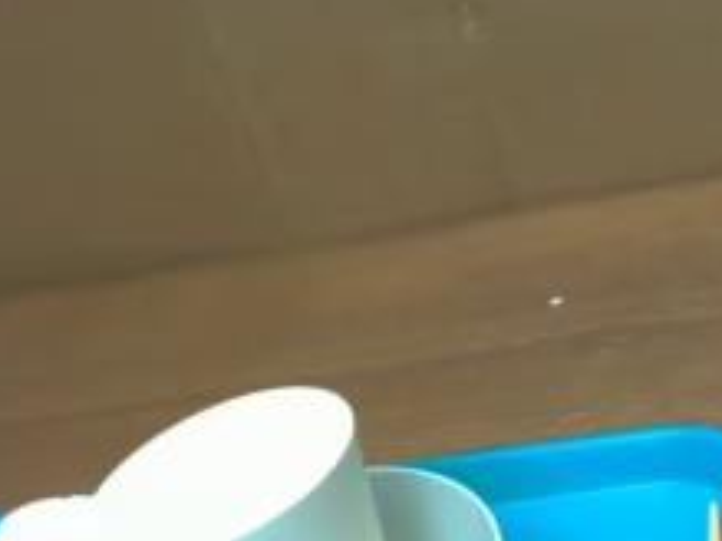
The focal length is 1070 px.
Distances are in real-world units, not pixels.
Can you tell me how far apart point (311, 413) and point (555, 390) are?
0.552 ft

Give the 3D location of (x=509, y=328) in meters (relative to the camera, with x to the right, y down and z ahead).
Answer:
(0.075, 0.029, 0.532)

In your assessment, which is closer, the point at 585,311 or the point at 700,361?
the point at 700,361

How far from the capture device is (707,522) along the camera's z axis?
358mm

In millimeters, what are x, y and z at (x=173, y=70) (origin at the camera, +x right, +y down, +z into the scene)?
(-107, -120, 673)

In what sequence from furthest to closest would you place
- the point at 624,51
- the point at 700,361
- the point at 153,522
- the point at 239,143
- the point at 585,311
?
1. the point at 239,143
2. the point at 624,51
3. the point at 585,311
4. the point at 700,361
5. the point at 153,522

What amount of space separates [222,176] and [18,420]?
0.187 meters

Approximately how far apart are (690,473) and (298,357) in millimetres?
252

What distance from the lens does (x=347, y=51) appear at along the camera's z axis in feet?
2.077

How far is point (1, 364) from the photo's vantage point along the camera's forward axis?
2.283 ft

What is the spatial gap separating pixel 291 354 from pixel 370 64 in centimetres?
17.6

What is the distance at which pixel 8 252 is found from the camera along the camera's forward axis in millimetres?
784

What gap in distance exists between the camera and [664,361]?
18.04 inches

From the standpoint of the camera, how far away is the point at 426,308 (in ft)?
1.902

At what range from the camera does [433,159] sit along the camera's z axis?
654mm

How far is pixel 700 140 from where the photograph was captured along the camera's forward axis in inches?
23.50

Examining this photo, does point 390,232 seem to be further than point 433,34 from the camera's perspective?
Yes

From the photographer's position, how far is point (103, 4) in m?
0.664

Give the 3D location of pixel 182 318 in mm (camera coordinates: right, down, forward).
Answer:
(-100, 28, 670)

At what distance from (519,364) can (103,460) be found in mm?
205

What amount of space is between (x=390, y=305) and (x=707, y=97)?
21.4cm

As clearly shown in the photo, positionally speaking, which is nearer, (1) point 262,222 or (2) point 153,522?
(2) point 153,522

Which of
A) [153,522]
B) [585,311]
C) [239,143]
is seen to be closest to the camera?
[153,522]
